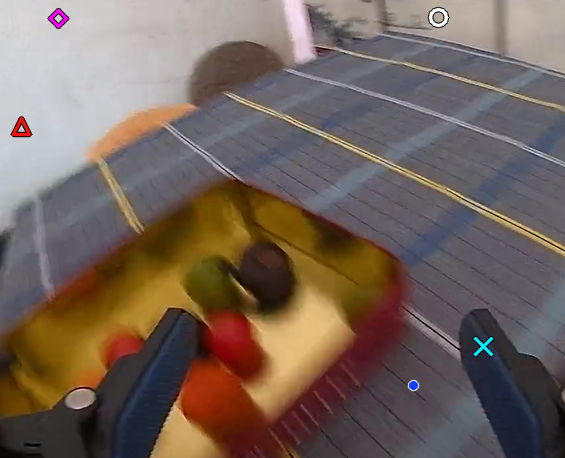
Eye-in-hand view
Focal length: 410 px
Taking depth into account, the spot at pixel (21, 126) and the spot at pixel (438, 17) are 1621 mm apart.
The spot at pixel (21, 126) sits 1399 mm from the camera.
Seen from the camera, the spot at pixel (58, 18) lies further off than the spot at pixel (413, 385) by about 1068 mm.
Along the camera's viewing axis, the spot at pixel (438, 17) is 1110 mm out.
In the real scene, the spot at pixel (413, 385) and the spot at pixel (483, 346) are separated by 130 mm, point to point.
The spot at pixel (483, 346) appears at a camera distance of 88 mm.
